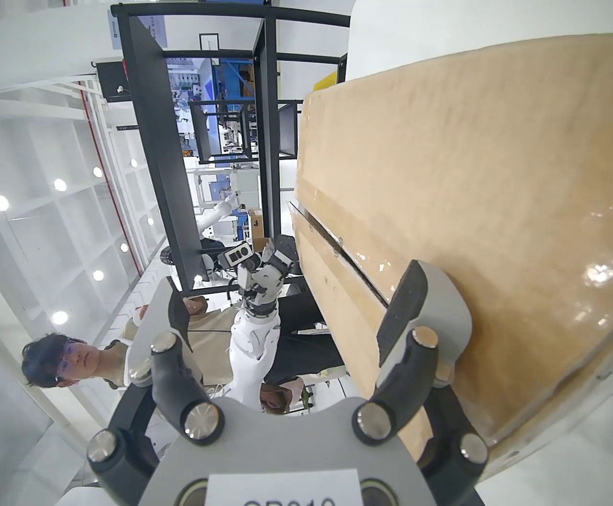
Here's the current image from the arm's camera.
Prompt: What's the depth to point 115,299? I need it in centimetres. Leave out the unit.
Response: 434.2

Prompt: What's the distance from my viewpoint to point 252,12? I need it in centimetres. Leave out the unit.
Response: 50.3

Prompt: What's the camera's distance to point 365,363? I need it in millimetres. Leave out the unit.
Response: 175

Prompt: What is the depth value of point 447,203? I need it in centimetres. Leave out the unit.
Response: 9.2

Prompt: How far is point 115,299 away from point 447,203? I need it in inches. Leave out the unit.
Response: 223.4

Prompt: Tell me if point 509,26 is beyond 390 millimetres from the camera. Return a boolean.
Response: false

